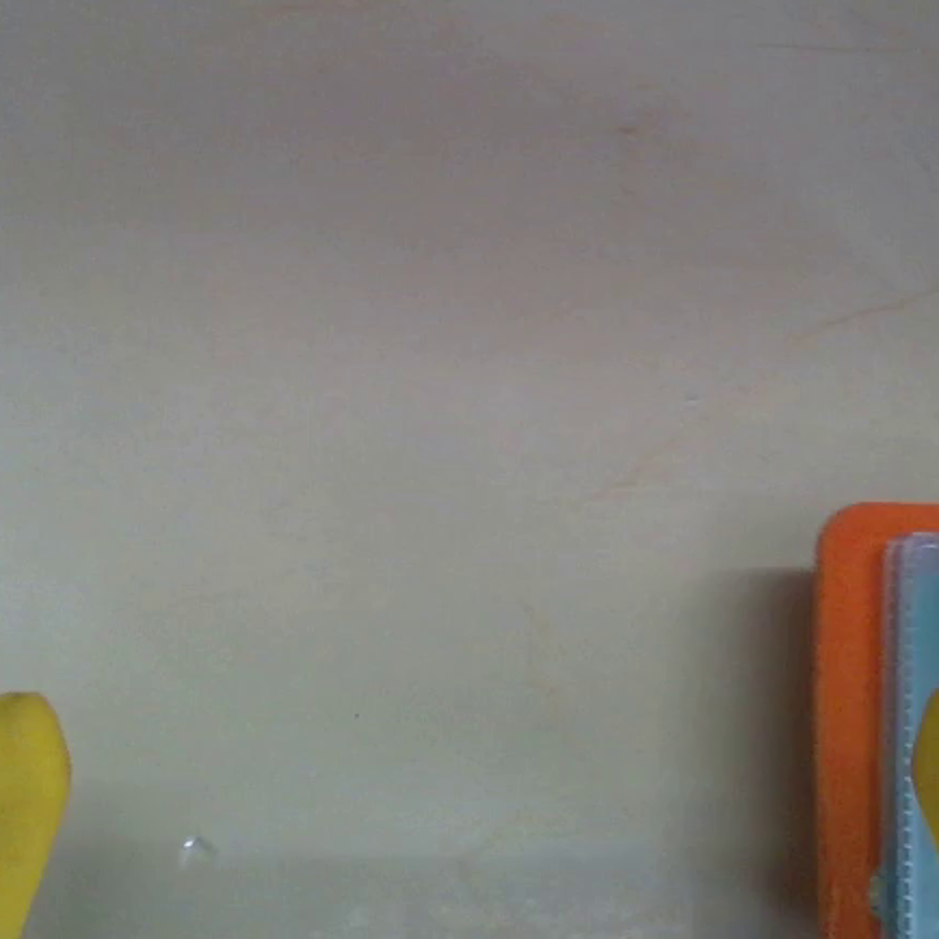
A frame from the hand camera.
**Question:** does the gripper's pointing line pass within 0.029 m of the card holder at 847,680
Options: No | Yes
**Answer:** No

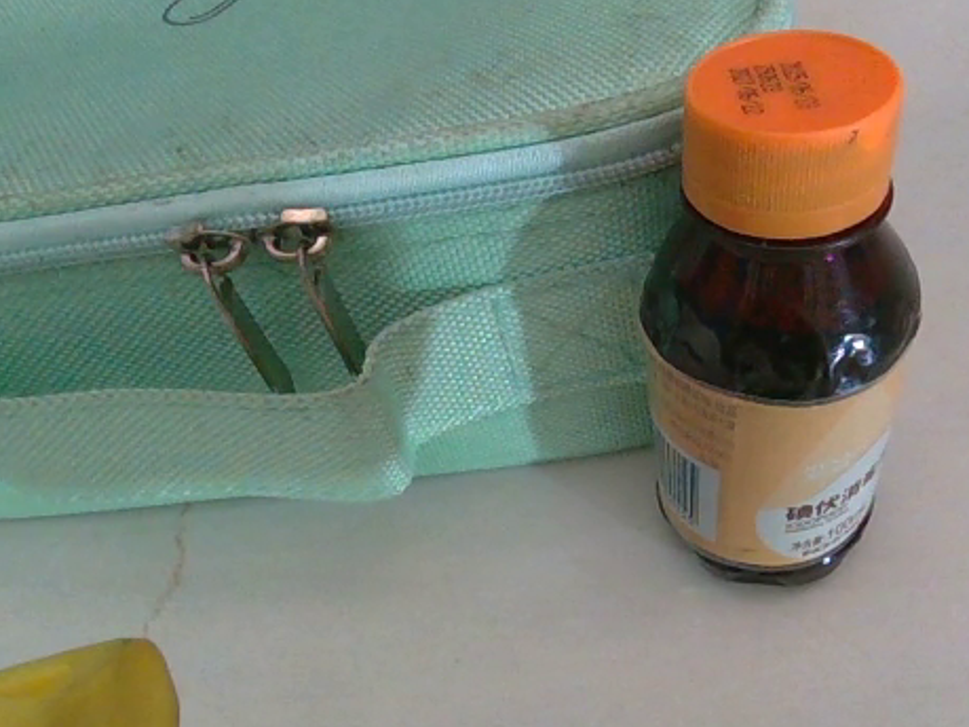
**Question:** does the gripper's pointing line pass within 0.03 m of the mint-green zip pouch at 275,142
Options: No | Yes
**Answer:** No

